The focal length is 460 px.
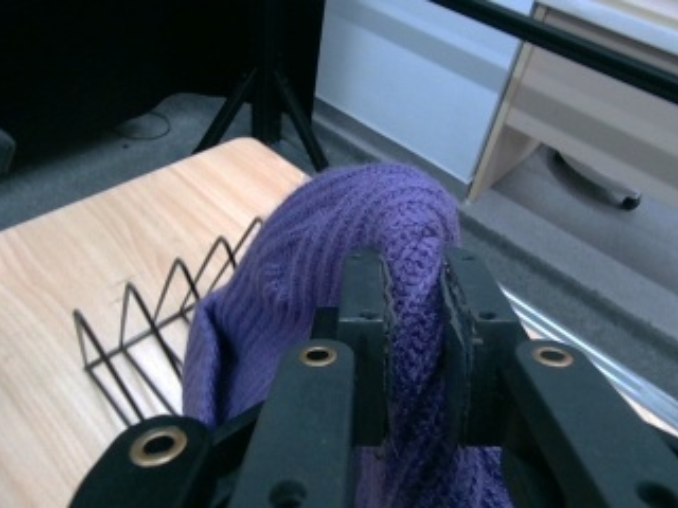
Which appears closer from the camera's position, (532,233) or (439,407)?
(439,407)

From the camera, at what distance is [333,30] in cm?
164.0

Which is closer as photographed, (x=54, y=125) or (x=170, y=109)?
(x=54, y=125)

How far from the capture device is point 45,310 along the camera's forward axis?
0.47m

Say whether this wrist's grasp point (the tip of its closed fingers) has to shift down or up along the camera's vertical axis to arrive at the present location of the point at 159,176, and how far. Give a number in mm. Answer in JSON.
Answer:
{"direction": "up", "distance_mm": 109}

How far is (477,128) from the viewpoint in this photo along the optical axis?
4.736 feet

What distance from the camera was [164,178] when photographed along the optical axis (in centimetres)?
62.4

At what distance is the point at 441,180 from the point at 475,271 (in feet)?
5.27

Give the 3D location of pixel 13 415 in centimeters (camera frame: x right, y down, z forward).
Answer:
(-26.8, 13.4, 39.8)

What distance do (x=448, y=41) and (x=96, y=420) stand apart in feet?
4.41

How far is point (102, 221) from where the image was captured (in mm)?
563

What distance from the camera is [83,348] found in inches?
17.52

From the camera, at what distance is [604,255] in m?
1.48

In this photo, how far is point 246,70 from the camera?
60.38 inches

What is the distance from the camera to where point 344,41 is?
162.8cm

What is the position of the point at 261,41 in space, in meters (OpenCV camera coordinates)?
(-0.237, -0.660, 1.441)

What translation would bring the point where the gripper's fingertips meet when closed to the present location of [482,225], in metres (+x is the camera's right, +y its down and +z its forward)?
(0.468, -0.103, 1.414)

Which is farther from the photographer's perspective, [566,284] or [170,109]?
[170,109]

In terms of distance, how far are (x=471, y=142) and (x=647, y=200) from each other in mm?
823

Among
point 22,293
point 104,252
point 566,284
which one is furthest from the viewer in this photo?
point 566,284

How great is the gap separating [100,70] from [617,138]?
5.081 feet

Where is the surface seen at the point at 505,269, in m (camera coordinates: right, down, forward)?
(0.516, 0.049, 1.395)

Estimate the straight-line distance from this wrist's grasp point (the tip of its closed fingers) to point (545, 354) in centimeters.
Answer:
4.6

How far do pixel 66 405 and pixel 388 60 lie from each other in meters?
1.44

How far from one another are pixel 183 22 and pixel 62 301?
4.585ft

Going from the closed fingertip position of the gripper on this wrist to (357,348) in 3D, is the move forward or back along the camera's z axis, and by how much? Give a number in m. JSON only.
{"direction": "back", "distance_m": 0.034}

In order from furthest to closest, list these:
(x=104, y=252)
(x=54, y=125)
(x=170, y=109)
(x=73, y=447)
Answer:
1. (x=170, y=109)
2. (x=54, y=125)
3. (x=104, y=252)
4. (x=73, y=447)
